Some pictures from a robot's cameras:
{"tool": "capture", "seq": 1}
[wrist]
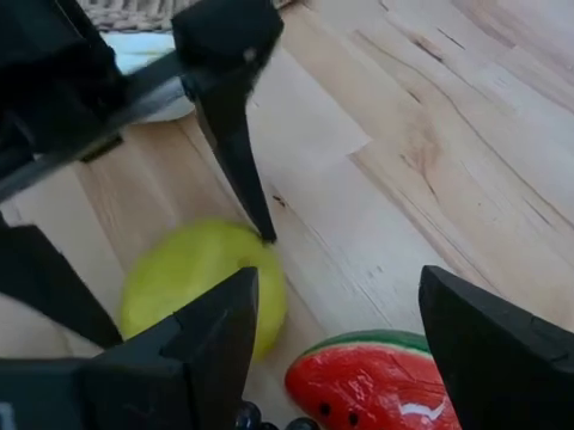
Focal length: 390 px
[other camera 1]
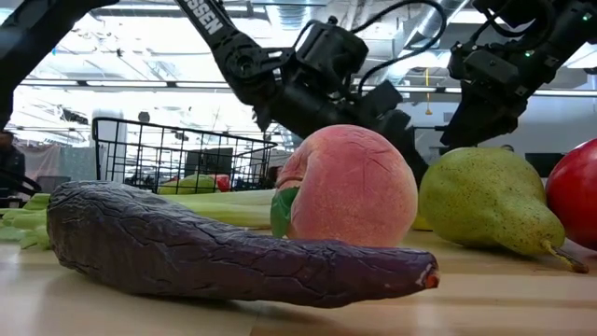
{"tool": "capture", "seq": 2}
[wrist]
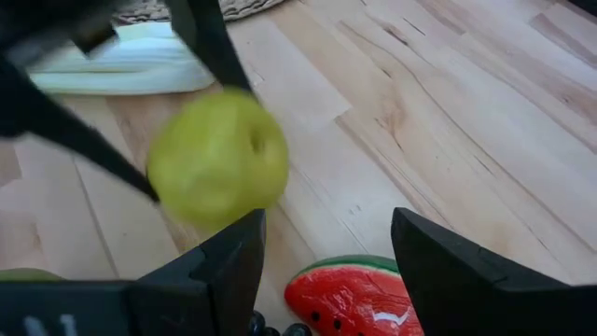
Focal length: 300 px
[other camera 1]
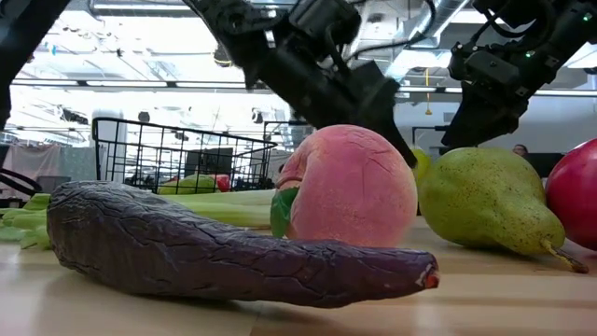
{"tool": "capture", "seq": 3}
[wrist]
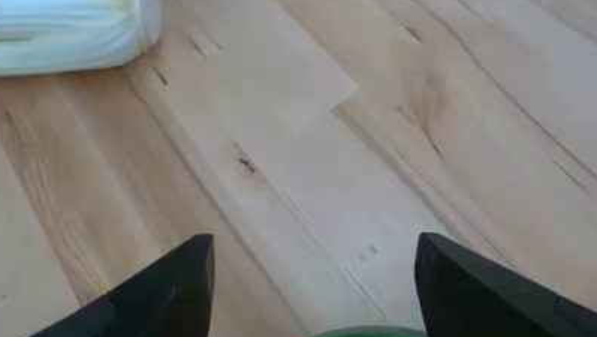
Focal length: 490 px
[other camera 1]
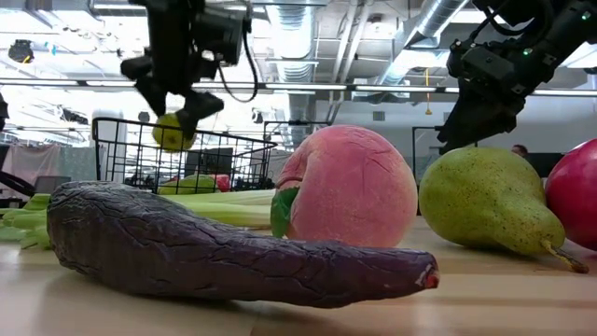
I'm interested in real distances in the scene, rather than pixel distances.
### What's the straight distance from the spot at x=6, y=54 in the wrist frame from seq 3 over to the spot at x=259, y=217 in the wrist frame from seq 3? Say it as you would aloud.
Seven inches

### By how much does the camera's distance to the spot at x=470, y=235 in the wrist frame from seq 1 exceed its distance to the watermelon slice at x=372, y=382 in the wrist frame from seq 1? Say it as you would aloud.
Two inches

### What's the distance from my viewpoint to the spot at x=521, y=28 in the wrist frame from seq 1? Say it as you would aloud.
Eleven inches

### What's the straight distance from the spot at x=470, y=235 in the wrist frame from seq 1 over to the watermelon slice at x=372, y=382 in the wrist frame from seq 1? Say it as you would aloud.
Four inches

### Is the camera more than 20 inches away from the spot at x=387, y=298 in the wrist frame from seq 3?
Nope

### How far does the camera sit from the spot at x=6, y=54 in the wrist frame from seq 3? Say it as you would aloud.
Ten inches

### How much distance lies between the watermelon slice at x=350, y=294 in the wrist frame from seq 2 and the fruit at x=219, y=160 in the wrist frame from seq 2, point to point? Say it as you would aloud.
Four inches

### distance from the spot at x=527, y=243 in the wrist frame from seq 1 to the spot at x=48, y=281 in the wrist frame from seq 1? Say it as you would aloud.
Nine inches

